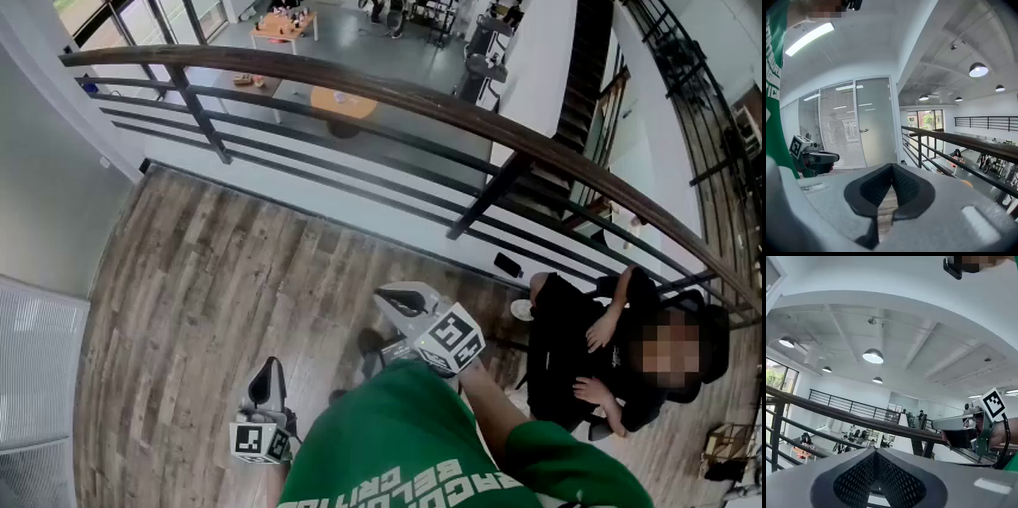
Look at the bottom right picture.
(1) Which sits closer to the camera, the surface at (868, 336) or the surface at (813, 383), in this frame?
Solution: the surface at (868, 336)
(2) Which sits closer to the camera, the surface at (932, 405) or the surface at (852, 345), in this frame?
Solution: the surface at (852, 345)
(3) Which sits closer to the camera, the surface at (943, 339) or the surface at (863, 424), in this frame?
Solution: the surface at (863, 424)
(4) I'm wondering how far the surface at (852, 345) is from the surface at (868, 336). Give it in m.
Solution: 0.87 metres
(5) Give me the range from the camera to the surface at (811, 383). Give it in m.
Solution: 5.00 metres
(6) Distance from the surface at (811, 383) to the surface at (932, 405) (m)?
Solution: 6.45 metres
